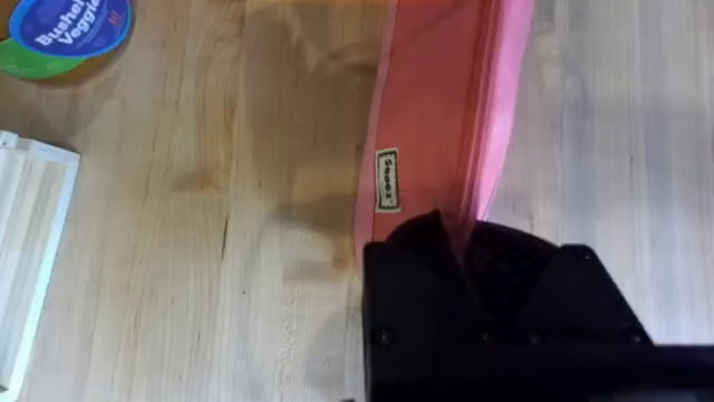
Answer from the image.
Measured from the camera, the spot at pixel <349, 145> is 29.1 cm away.
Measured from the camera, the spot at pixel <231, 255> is 28.7 cm away.
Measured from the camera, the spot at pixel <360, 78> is 29.8 cm away.
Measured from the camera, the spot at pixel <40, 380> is 28.9 cm away.
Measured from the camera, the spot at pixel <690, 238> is 25.5 cm away.
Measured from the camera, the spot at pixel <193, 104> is 31.1 cm away.
